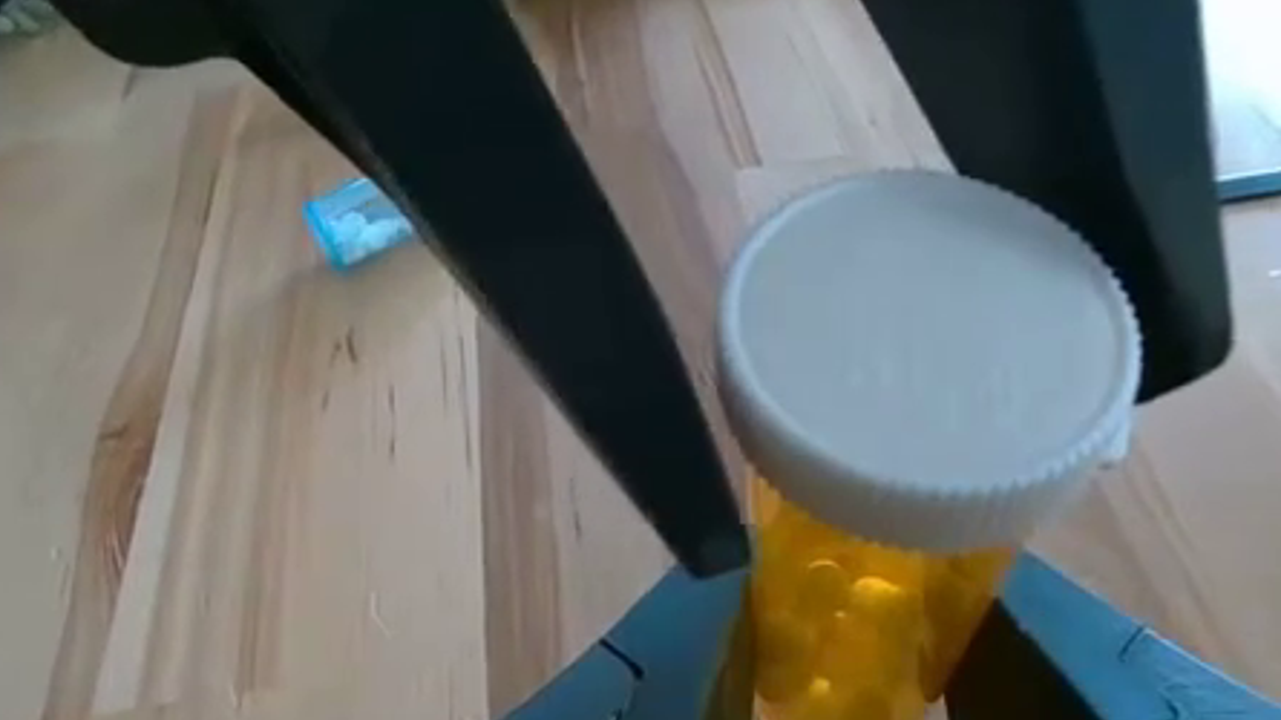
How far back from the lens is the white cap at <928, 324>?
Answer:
It's 0.060 meters away.
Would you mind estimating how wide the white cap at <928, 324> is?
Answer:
Looks like 0.026 meters.
